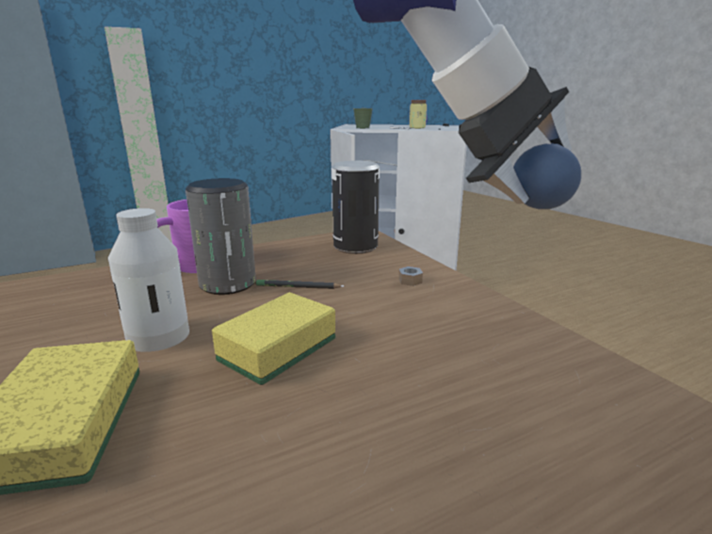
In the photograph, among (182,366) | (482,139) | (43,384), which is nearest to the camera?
(43,384)

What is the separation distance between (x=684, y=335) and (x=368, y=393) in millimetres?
2119

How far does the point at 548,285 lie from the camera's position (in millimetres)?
2414

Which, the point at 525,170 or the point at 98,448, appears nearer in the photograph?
the point at 98,448

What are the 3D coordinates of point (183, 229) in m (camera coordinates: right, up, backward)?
(-0.212, 0.046, -0.547)

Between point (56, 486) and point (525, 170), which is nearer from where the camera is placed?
point (56, 486)

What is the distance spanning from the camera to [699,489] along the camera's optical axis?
261 mm

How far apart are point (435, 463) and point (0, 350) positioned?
1.275 feet

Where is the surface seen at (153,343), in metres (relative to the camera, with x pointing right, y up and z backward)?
(-0.179, -0.067, -0.395)

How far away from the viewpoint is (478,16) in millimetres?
323

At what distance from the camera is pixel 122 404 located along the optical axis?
1.060ft

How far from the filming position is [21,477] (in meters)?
0.254

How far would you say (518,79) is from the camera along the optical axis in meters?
0.332

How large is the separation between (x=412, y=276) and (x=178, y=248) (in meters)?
0.293

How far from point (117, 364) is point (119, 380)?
0.012 meters

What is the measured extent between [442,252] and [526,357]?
1581mm

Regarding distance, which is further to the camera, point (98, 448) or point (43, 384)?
point (43, 384)

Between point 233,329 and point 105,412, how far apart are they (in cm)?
10.9

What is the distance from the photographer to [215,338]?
1.220ft

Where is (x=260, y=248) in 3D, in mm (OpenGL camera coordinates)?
(-141, 28, -657)

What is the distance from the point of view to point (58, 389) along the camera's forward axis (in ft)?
0.972

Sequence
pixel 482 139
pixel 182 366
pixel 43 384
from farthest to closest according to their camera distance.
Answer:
pixel 182 366, pixel 482 139, pixel 43 384

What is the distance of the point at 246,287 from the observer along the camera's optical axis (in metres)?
0.513
